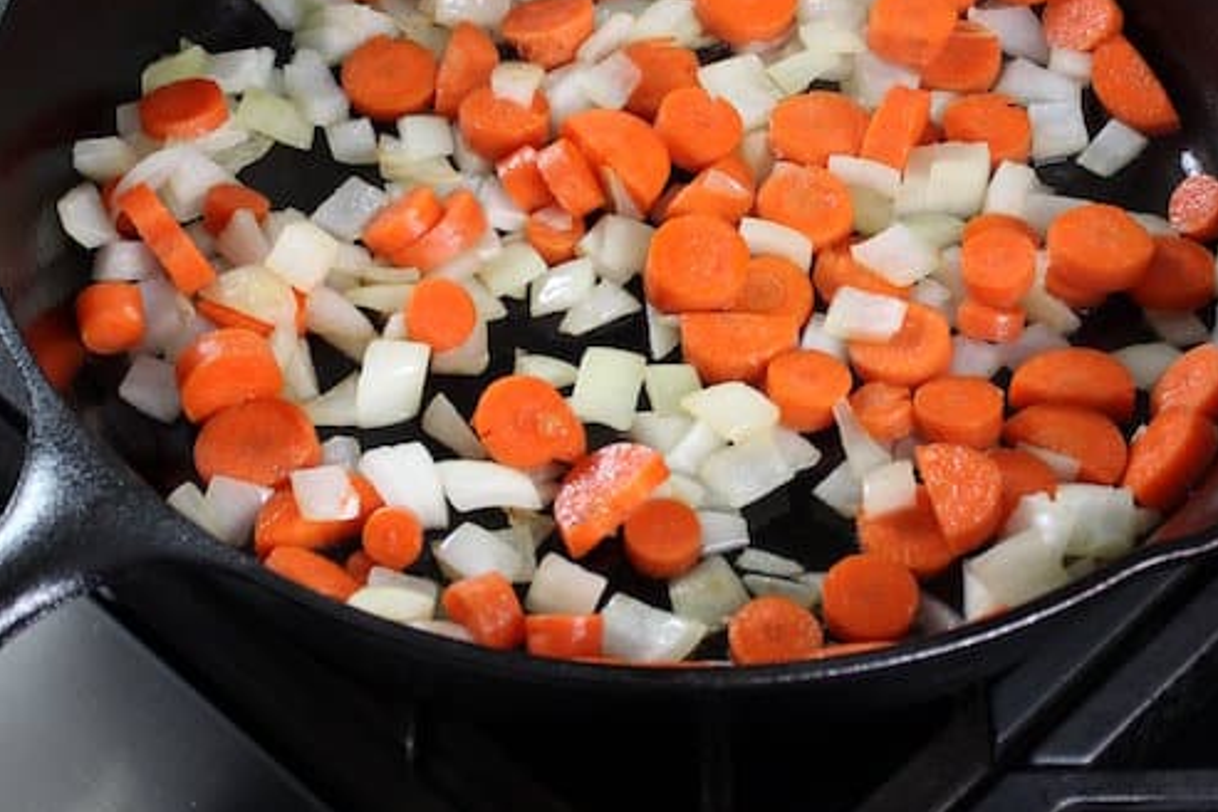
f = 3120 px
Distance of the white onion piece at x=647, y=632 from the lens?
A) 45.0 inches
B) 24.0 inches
B) 24.0 inches

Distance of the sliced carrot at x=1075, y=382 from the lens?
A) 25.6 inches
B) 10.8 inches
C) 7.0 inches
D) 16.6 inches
A) 25.6 inches

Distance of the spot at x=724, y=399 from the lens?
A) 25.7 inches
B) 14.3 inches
A) 25.7 inches

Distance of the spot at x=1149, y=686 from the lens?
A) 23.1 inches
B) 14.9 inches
A) 23.1 inches

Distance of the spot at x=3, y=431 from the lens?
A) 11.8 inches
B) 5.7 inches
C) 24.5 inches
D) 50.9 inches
C) 24.5 inches

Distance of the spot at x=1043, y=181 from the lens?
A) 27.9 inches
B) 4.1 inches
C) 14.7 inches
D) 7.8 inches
A) 27.9 inches

